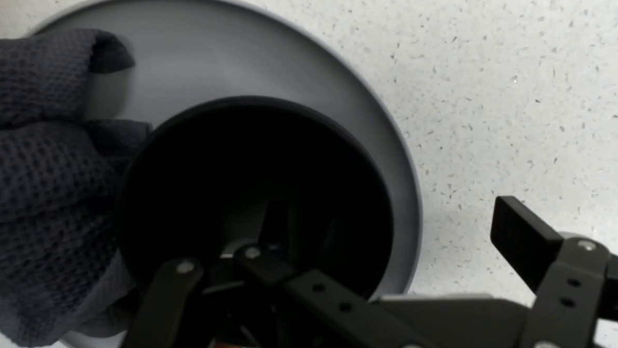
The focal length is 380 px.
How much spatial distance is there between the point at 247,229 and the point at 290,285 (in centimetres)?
11.7

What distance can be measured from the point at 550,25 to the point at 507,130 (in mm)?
56

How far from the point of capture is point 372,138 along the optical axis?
20.9 cm

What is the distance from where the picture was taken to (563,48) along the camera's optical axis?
0.192m

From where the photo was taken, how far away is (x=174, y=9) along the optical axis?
187mm

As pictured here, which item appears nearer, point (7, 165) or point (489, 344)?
point (489, 344)

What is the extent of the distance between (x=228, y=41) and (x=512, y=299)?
24.0 centimetres

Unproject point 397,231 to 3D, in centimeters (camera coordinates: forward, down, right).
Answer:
(22.9, 3.5, 5.4)

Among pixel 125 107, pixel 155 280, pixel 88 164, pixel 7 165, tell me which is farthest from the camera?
pixel 125 107

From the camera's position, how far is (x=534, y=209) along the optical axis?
0.227m

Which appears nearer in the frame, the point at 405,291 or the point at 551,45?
the point at 551,45

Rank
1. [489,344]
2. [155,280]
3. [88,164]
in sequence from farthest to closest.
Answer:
[88,164] > [155,280] > [489,344]

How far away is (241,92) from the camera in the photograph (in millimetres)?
208

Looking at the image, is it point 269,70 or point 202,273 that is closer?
point 202,273

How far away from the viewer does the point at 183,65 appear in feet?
0.669

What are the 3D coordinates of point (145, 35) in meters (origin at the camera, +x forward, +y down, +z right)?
(0.197, -0.071, -0.084)

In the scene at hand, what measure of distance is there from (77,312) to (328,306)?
16.0 cm

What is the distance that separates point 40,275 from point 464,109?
0.225m

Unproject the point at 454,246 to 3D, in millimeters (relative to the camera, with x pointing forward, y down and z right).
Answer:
(240, 46, 92)

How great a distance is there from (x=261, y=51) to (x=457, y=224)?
0.155 meters

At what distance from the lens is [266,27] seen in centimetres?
18.7

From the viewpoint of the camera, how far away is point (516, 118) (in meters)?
0.207

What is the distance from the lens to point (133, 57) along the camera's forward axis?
204 millimetres
